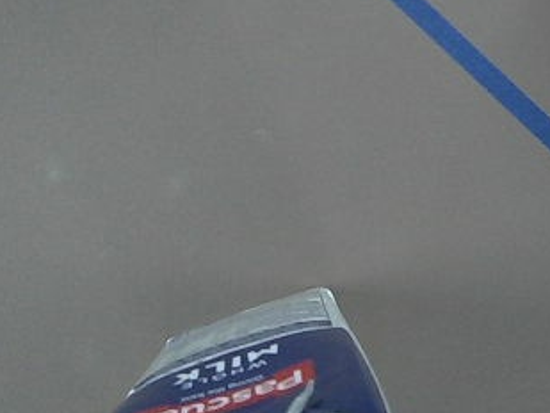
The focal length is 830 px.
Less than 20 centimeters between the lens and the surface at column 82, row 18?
no

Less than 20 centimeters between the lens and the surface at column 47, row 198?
no

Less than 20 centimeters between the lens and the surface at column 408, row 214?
no

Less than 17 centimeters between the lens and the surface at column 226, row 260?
no

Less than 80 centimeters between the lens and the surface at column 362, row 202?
yes

